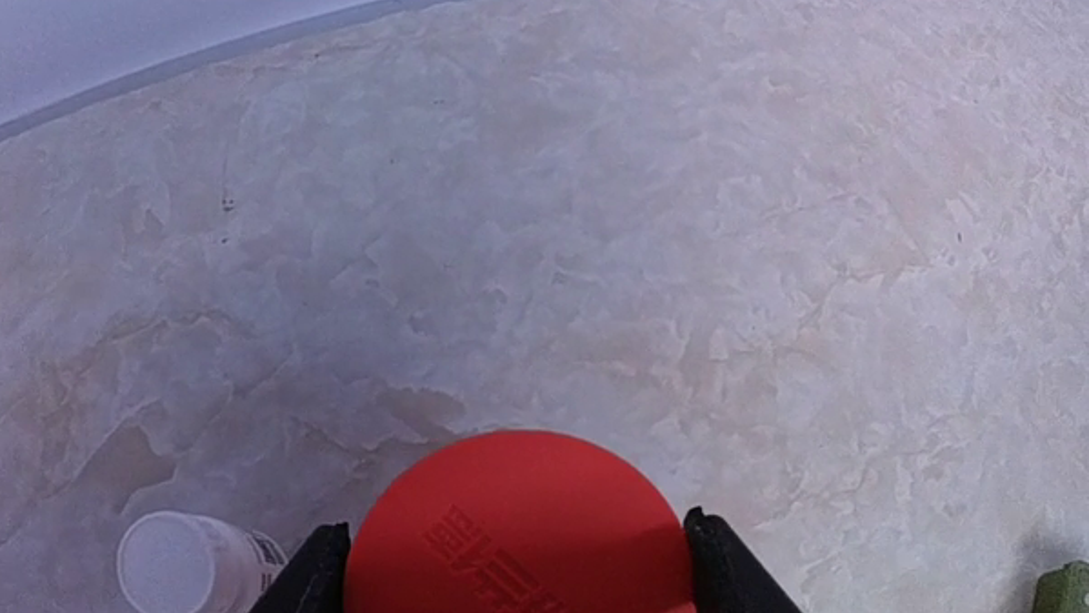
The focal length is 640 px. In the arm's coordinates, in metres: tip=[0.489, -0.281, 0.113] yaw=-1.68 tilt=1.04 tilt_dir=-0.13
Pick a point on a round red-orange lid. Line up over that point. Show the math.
Round red-orange lid: at (520, 552)
Spot straight below the gripper: (517, 553)
Offset right in the picture ~ 0.000 m
Offset up in the picture ~ -0.001 m
Picture right, in the arm's axes = (cos(yaw), sin(yaw)) = (cos(-1.68), sin(-1.68)) = (-0.109, -0.994)
Picture up, in the arm's axes = (-sin(yaw), cos(yaw)) = (0.994, -0.109)
Move = offset right * picture right + offset up * picture up = 0.000 * (-0.109, -0.994) + (-0.001) * (0.994, -0.109) = (-0.001, 0.000) m
Target = tip + move = (0.489, -0.281) + (-0.001, 0.000) = (0.488, -0.281) m
Length of the move = sqrt((-0.001)**2 + 0.000**2) = 0.001 m
Lined up before moving (within 0.02 m)? 0.001 < 0.02, so yes
